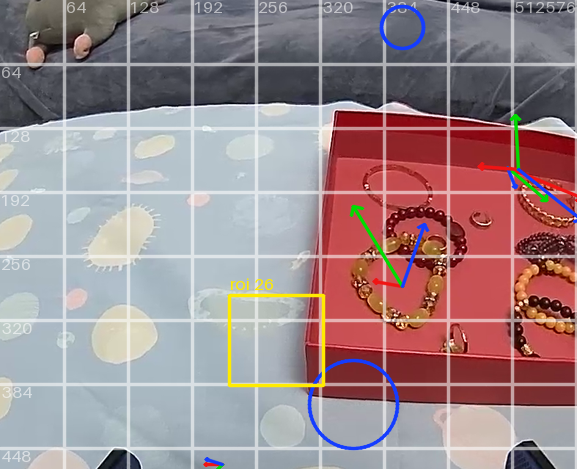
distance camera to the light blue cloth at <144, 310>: 29 centimeters.
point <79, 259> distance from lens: 33 centimeters.
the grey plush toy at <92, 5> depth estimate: 90 centimeters.
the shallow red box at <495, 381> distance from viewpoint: 20 centimeters.
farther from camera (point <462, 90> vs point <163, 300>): Point <462, 90>.
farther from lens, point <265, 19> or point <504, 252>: Point <265, 19>.
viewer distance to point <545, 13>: 99 centimeters.
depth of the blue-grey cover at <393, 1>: 99 centimeters.
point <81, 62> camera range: 91 centimeters.
